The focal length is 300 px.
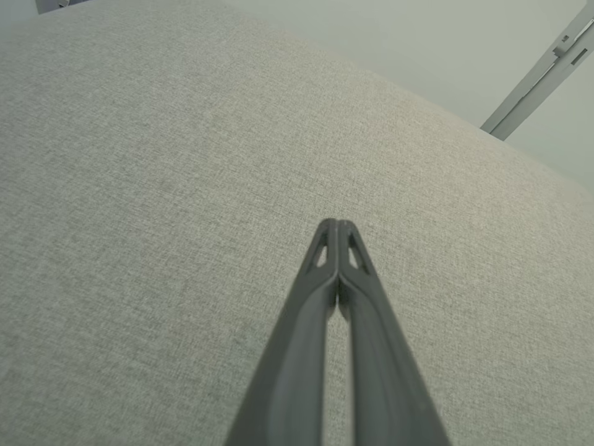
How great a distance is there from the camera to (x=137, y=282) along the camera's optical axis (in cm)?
14.8

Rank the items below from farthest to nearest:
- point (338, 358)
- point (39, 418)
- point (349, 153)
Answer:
point (349, 153) > point (338, 358) > point (39, 418)

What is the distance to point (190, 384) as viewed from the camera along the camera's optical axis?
0.13 m

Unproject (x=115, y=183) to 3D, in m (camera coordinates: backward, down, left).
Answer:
(-0.171, -0.022, 0.098)

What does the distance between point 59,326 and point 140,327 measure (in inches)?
1.19

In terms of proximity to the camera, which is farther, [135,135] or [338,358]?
[135,135]

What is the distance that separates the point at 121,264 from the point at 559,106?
82.7cm

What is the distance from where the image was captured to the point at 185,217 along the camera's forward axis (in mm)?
171

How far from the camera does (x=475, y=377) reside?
0.539 feet

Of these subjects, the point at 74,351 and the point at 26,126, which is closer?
the point at 74,351

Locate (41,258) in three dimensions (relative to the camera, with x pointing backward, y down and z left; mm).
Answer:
(-141, 16, 113)

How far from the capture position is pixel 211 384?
0.442 feet

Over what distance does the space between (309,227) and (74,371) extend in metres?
0.13

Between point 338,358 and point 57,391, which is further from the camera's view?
point 338,358

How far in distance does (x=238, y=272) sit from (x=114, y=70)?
0.18 m

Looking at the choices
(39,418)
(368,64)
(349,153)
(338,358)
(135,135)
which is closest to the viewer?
(39,418)

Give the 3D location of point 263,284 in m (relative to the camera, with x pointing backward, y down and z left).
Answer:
(-0.162, 0.032, 0.017)

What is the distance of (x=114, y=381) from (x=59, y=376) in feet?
0.07

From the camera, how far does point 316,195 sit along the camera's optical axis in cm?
20.5

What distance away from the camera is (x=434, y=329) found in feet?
0.57

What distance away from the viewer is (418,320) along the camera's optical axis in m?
0.17

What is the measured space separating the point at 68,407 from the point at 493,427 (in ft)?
0.65

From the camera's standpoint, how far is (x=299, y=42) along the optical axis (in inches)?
13.73
